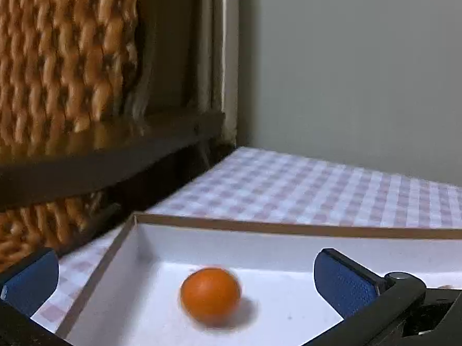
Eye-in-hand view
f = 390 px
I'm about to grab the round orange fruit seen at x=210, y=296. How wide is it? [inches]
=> It measures about 1.7 in.
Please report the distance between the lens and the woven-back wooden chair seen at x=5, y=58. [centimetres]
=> Roughly 71.7 cm from the viewpoint.
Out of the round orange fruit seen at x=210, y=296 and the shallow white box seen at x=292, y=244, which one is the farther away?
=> My answer is the shallow white box.
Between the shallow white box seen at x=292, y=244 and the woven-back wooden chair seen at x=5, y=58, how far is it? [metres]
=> Roughly 0.672 m in a straight line.
